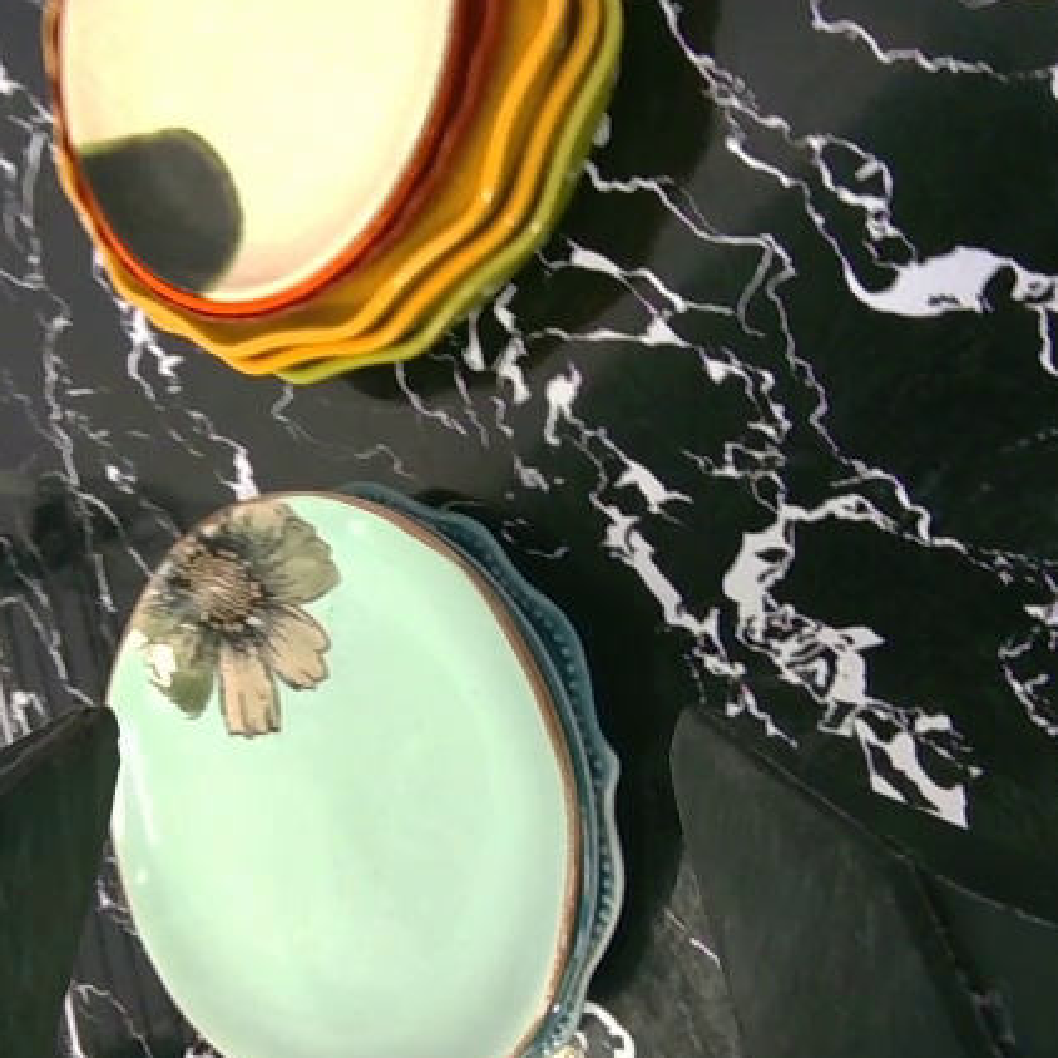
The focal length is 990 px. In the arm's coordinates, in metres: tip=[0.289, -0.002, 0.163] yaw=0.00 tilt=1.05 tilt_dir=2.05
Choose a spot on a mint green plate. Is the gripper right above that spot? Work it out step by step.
Mint green plate: pixel (347, 831)
Going straight down, the gripper lands at: (745, 677)
Error right in the image ≈ -0.127 m
Error up in the image ≈ -0.054 m
Image right, in the arm's axes = (cos(yaw), sin(yaw)) = (cos(0.00), sin(0.00)) = (1.000, 0.000)
Image up, in the arm's axes = (-sin(yaw), cos(yaw)) = (0.000, 1.000)
Move = error right × image right + error up × image up = -0.127 × (1.000, 0.000) + (-0.054) × (0.000, 1.000) = (-0.127, -0.054) m
Goal = tip + move = (0.289, -0.002) + (-0.127, -0.054) = (0.162, -0.056) m
Distance to move = √((-0.127)² + (-0.054)²) = 0.138 m
Lined up (within 0.02 m)? 0.138 ≥ 0.02, so no
